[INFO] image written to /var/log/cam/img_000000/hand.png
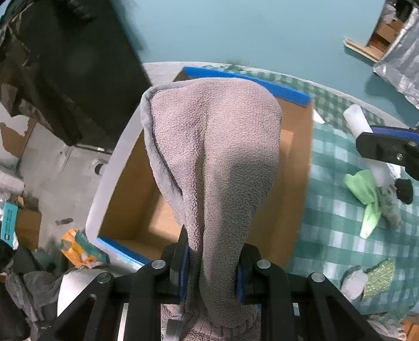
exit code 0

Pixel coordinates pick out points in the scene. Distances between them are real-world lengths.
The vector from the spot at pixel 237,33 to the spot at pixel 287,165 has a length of 665 millimetres.
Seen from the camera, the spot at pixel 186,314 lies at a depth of 82 millimetres.
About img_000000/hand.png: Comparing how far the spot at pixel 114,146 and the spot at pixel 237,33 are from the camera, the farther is the spot at pixel 114,146.
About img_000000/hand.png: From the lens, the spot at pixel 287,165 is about 304 millimetres away.
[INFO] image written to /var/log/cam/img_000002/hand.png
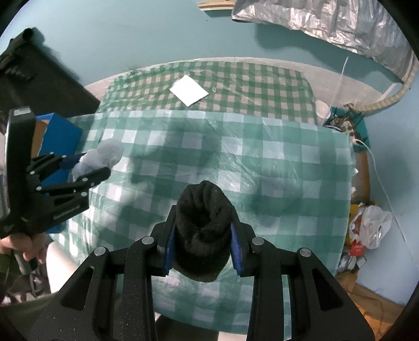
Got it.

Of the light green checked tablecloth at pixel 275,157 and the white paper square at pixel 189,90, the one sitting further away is the white paper square.
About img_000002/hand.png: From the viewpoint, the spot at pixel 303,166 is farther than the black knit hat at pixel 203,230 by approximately 133 millimetres.
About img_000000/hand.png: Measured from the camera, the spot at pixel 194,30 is 641 millimetres away.
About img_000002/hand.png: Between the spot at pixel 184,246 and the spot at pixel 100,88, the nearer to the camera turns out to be the spot at pixel 184,246.
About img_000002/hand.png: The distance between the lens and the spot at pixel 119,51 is 606 millimetres.
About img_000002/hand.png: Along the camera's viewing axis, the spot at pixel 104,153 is 184 millimetres out.
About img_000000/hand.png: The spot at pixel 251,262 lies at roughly 78 millimetres from the camera.
